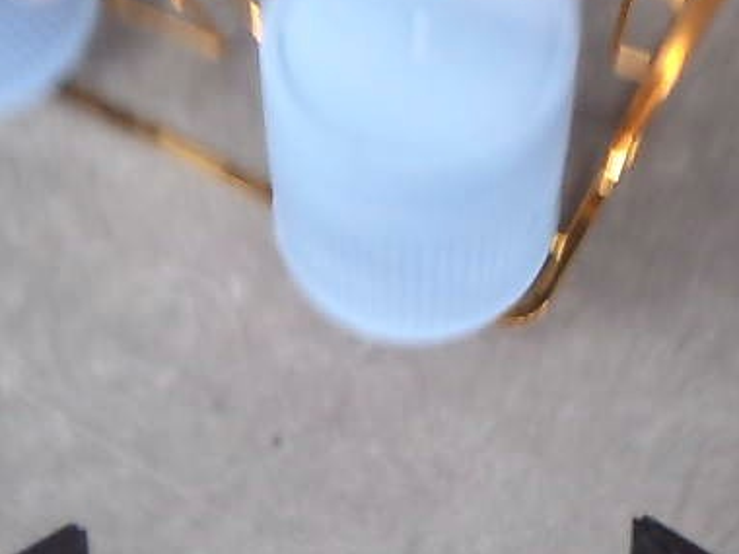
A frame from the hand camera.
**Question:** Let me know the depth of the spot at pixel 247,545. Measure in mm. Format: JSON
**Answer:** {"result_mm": 291}

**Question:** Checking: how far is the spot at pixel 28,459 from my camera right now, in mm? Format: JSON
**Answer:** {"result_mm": 304}

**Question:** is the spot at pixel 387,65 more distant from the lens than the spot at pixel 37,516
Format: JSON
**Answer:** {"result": false}

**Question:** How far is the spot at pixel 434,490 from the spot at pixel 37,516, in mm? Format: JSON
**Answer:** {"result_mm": 138}

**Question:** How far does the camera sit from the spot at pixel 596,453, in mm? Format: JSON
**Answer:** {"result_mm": 283}

